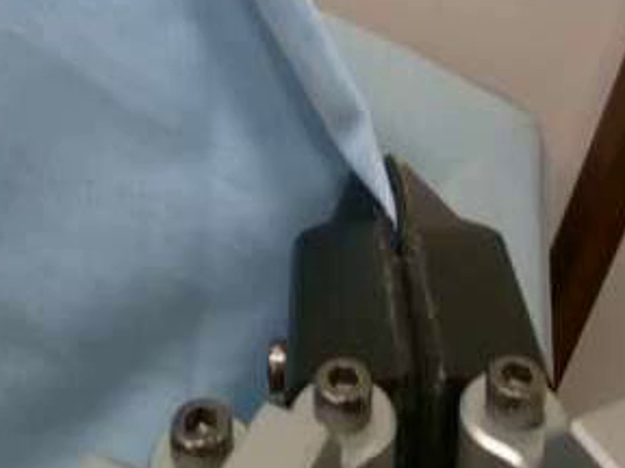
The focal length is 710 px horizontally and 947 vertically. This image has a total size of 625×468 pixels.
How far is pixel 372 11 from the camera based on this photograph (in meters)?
0.670

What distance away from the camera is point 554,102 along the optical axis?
26.84 inches

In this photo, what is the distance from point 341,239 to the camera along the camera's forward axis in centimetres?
12.2

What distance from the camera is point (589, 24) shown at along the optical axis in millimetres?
647

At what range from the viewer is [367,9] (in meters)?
0.669

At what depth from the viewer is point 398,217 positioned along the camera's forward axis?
127 millimetres

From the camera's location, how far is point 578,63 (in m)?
0.663
